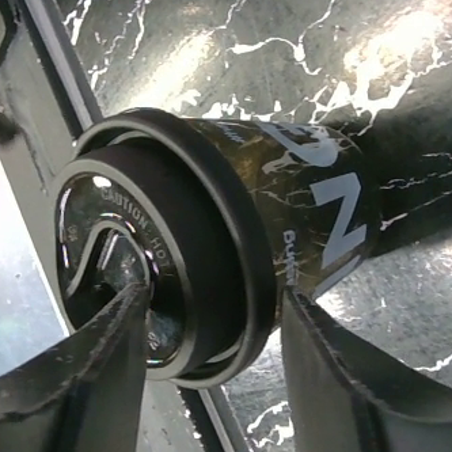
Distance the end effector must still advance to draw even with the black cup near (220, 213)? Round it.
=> 1 centimeter
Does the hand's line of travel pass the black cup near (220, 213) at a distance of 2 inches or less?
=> Yes
